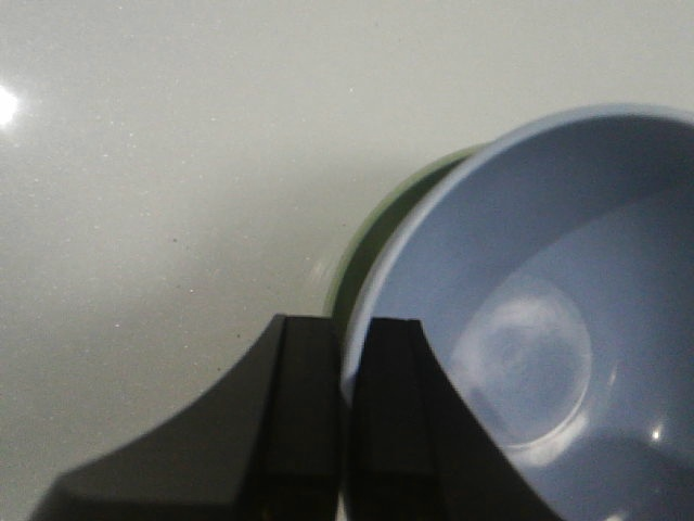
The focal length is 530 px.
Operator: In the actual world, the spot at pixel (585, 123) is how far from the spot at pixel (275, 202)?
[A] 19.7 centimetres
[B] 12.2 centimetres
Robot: B
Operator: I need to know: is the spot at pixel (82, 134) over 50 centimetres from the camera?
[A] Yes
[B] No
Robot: B
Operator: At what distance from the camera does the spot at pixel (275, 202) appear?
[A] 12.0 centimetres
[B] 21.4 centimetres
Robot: B
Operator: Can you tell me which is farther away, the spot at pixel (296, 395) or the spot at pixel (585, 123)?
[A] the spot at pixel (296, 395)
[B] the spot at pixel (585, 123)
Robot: B
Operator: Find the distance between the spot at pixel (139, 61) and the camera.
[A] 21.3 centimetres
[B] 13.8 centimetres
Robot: A
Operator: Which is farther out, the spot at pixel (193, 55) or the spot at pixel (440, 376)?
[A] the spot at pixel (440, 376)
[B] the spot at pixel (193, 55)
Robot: B
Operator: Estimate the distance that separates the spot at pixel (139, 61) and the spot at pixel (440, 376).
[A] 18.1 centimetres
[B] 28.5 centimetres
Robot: A
